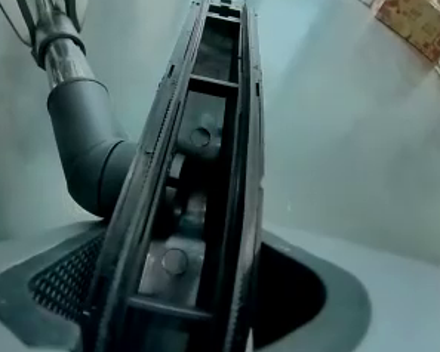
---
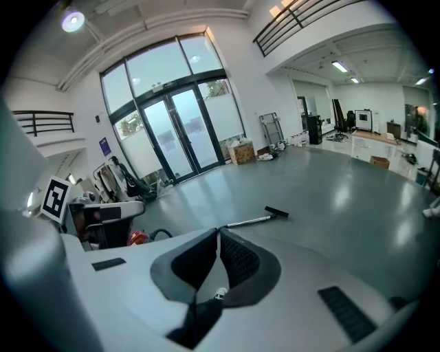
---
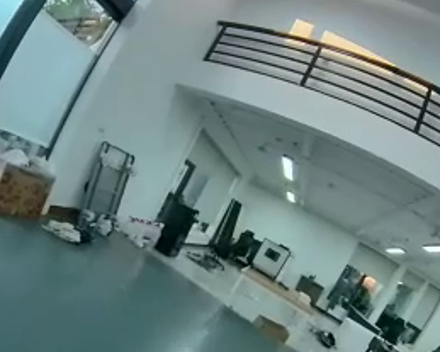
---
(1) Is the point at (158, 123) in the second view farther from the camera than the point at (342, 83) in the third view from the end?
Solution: Yep.
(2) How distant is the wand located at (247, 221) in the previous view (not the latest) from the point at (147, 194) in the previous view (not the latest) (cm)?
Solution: 265.8 centimetres.
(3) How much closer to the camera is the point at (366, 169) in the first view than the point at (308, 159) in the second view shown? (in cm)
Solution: 143.7 centimetres.
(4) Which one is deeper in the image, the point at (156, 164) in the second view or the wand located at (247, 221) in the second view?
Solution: The point at (156, 164) in the second view.
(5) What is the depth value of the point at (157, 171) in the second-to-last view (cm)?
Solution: 275.2 centimetres.
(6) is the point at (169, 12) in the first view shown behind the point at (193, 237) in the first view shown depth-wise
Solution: Yep.
